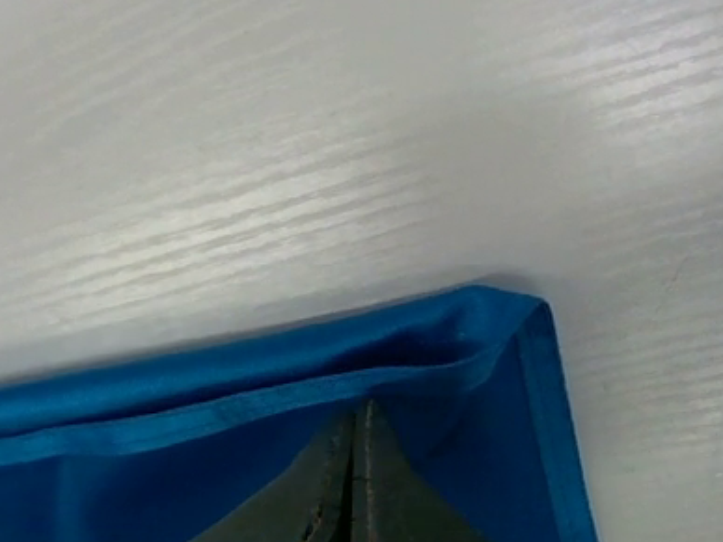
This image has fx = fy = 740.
camera-to-spot at pixel 45,323 distance: 7.3in
viewer distance to the spot at pixel 559,73: 6.0in
camera range to the spot at pixel 192,51: 6.5in
the spot at pixel 231,496 depth value: 6.9in
the spot at pixel 237,36 depth (from camera): 6.4in
